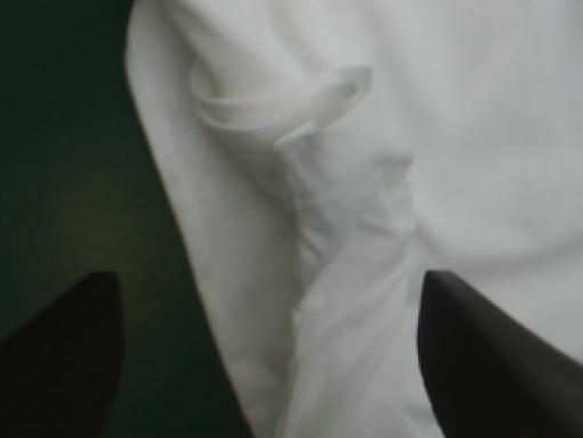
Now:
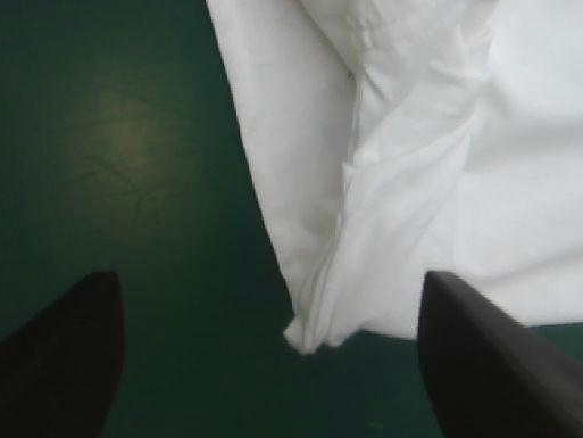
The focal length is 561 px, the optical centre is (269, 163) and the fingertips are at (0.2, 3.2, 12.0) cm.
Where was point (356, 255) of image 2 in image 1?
[312, 399]
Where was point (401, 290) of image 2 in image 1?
[359, 433]
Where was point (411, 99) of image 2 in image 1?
[347, 250]
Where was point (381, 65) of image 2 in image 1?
[313, 226]
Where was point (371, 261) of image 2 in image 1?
[327, 404]
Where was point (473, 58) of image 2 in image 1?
[397, 212]
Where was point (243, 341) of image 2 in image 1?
out of view
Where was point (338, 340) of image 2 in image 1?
out of view
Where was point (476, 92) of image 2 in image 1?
[404, 241]
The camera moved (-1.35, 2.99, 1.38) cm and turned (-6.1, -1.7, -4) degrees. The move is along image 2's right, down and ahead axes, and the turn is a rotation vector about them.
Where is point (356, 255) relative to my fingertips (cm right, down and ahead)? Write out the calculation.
Same point in image 1: (312, 399)
Lens distortion: small
Without the rotation = (312, 399) rotated by (6.1, 1.7, 4) degrees = (313, 335)
Disparity in y = 335 - 255 = 80 px
Pixels from centre = 335 - 163 = 172 px
Depth = (focal length * move down - pixels from centre * move ahead) / disparity = (561 * 2.99 - 172 * 1.38) / 80 = (1677.39 - 237.36) / 80 = 1440.03 / 80 = 18.0 cm
Right of the camera = (x - centre x) * depth / focal length = (356 - 269) * 18.0 / 561 = 2.8 cm
Down from the camera = (y - centre y) * depth / focal length = (255 - 163) * 18.0 / 561 = 3.0 cm
From the fingertips = (right, down, depth) - fingertips = (2.8, 3.0, 18.0) - (0.2, 3.2, 12.0) = (2.6, -0.2, 6.0) cm
Between the fingers? no
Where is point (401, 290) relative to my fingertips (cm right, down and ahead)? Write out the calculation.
Same point in image 1: (359, 433)
Lens distortion: small
Without the rotation = (359, 433) rotated by (6.1, 1.7, 4) degrees = (355, 370)
Disparity in y = 370 - 290 = 80 px
Pixels from centre = 370 - 163 = 207 px
Depth = (focal length * move down - pixels from centre * move ahead) / disparity = (561 * 2.99 - 207 * 1.38) / 80 = (1677.39 - 285.66) / 80 = 1391.73 / 80 = 17.4 cm
Right of the camera = (x - centre x) * depth / focal length = (401 - 269) * 17.4 / 561 = 4.1 cm
Down from the camera = (y - centre y) * depth / focal length = (290 - 163) * 17.4 / 561 = 3.9 cm
From the fingertips = (right, down, depth) - fingertips = (4.1, 3.9, 17.4) - (0.2, 3.2, 12.0) = (3.9, 0.7, 5.4) cm
Between the fingers? no
